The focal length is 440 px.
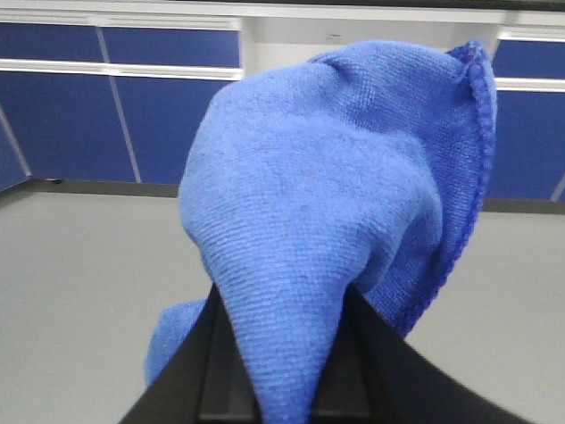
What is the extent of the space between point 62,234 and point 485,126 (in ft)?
5.277

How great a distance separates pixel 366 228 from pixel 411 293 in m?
0.048

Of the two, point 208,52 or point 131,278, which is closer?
point 208,52

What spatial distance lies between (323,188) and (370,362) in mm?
42

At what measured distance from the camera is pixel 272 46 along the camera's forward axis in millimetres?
1556

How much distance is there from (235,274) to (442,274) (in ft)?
0.254

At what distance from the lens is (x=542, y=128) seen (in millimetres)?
1325

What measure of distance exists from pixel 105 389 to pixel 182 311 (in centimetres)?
112.7

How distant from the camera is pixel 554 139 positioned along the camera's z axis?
1.351 meters

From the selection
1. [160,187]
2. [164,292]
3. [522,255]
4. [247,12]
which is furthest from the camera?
[160,187]

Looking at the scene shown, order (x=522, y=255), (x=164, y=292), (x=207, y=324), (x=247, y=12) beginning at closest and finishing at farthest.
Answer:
(x=207, y=324) < (x=247, y=12) < (x=164, y=292) < (x=522, y=255)

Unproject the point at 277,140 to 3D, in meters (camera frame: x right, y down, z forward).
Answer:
(-0.001, -0.018, 0.112)

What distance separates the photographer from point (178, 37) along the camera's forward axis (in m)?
1.191

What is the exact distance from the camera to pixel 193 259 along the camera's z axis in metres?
1.442

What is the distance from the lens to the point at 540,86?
1226mm

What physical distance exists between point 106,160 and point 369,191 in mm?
1553

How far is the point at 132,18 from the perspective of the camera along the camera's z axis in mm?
1162

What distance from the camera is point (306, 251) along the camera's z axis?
9.4 cm

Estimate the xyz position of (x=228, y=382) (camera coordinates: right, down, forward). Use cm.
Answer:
(-0.9, 2.9, 7.7)

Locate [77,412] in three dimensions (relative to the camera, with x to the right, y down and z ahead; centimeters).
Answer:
(-49.1, 48.0, 107.8)

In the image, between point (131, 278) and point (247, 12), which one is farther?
point (131, 278)

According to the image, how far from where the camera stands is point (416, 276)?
0.456ft

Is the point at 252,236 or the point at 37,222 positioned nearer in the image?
the point at 252,236
